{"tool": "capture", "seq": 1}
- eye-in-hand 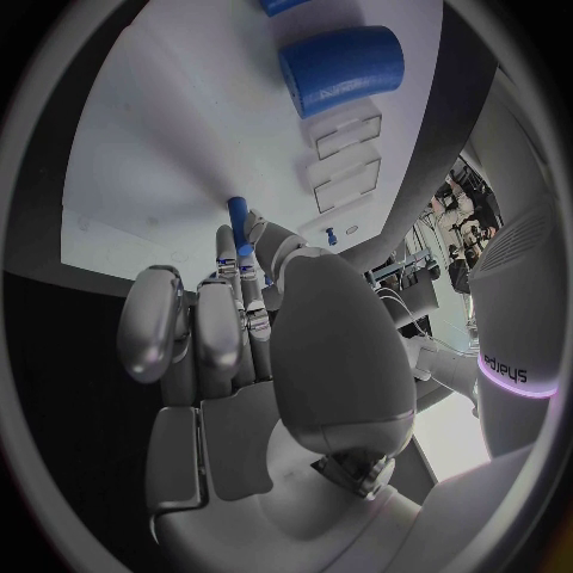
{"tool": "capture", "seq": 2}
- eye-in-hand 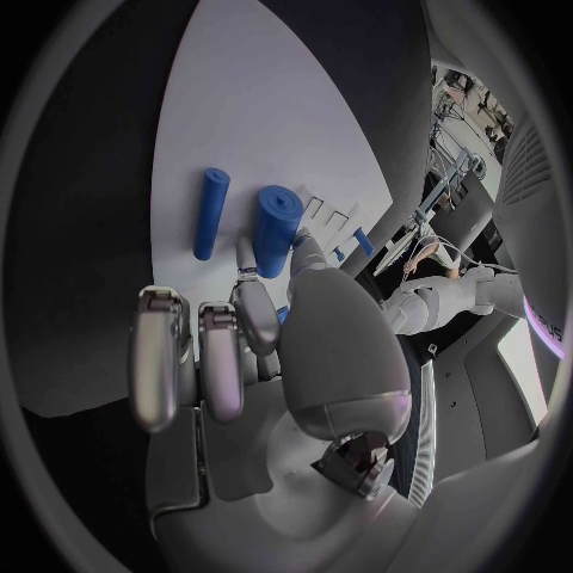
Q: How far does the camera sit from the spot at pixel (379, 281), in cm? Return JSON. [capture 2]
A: {"estimate_cm": 237.3}
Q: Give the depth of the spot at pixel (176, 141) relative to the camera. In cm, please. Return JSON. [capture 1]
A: {"estimate_cm": 7.1}
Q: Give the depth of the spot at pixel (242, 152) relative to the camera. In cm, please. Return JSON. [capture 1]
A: {"estimate_cm": 9.9}
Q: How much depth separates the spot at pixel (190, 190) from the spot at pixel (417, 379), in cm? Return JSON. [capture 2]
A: {"estimate_cm": 179.8}
